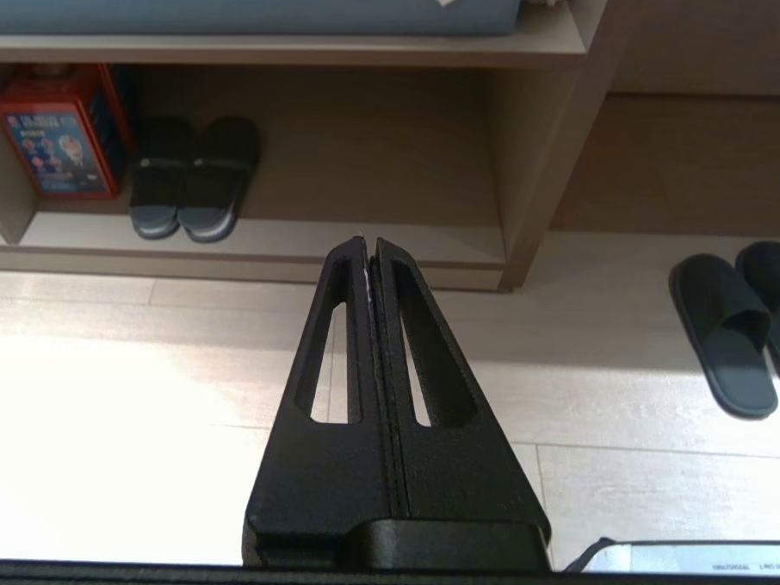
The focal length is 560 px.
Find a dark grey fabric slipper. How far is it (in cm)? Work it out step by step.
Position in the image: (721, 310)
Endpoints: (698, 255), (767, 414)
Size in the image = sqrt((767 - 698)**2 + (414 - 255)**2) = 173 px
Real size ~ 26.0 cm
Depth = focal length * real size / size in the image = 560 * 26.0 / 173 = 84.2 cm
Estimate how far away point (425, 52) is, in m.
0.59
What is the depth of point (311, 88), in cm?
110.8
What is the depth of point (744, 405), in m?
0.78
